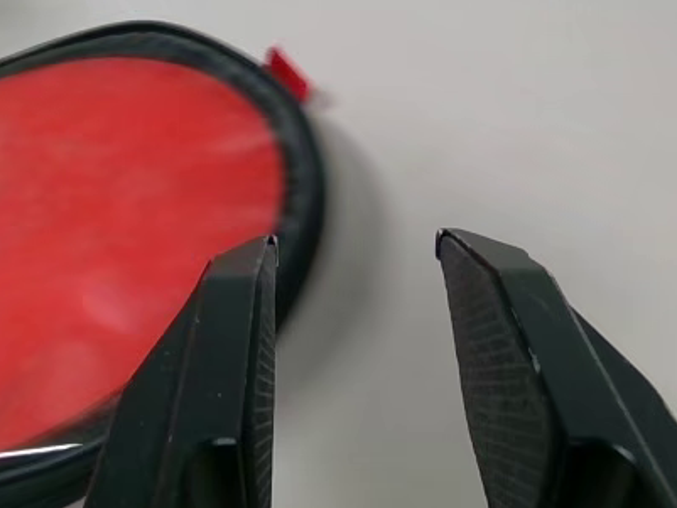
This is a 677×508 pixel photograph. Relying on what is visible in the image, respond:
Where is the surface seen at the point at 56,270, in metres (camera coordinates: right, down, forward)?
(-0.080, 0.005, 0.184)

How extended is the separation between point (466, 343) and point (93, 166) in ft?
0.504

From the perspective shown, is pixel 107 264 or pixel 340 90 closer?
pixel 107 264

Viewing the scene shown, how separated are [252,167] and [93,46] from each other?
0.306ft

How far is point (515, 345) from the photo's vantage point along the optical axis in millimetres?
72

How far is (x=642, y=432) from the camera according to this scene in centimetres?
6.5

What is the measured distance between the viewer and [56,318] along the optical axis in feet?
0.574

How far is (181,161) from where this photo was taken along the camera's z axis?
0.203 metres

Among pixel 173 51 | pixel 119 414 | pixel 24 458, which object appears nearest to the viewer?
pixel 119 414

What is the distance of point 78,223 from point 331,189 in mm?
83

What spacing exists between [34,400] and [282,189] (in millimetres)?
86

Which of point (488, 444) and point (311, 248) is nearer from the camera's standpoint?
point (488, 444)

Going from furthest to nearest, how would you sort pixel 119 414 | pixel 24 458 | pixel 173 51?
1. pixel 173 51
2. pixel 24 458
3. pixel 119 414

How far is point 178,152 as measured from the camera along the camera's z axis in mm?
205

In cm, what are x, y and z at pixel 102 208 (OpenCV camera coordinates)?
(-7.1, -1.4, 19.6)

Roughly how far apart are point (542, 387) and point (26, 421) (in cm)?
13.4

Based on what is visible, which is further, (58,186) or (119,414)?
(58,186)

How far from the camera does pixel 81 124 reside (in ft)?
0.708

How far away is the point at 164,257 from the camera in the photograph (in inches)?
7.24

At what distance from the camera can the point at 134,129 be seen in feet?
0.698

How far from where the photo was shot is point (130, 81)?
226 mm

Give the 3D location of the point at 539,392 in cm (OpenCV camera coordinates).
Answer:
(1.9, 1.3, 6.7)

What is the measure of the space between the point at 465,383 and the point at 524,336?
2.3cm
